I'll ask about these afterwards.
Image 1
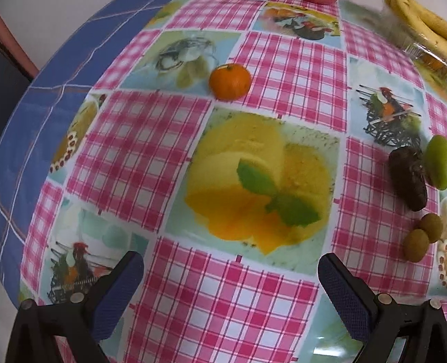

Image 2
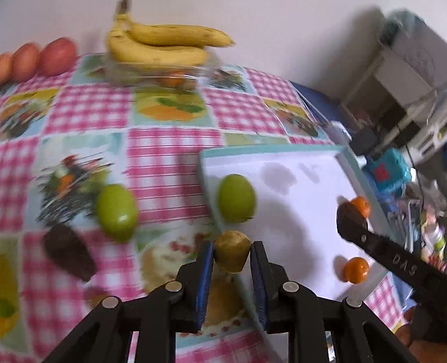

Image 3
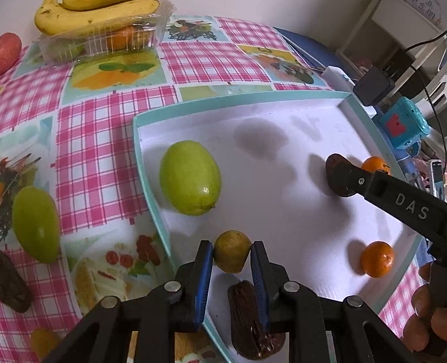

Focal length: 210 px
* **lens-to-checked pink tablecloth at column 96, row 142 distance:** 15.3 cm
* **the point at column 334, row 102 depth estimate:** 25.7 cm
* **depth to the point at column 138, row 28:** 19.5 cm
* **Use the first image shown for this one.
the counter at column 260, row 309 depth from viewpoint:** 12.2 cm
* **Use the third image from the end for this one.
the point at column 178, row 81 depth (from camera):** 19.5 cm
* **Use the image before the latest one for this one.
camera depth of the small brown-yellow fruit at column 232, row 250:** 11.8 cm
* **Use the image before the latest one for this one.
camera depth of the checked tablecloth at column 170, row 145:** 24.6 cm
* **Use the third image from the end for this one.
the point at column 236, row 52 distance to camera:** 20.1 cm
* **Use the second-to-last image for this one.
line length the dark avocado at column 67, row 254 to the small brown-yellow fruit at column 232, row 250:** 13.0 cm
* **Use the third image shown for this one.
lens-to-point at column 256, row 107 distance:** 19.8 cm
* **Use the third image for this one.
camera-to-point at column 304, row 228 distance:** 16.6 cm
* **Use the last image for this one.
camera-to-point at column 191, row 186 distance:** 12.0 cm
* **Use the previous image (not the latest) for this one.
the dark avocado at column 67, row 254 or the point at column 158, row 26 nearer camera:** the dark avocado at column 67, row 254
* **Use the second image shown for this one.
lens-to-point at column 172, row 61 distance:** 26.5 cm
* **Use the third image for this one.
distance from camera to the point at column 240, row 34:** 31.5 cm
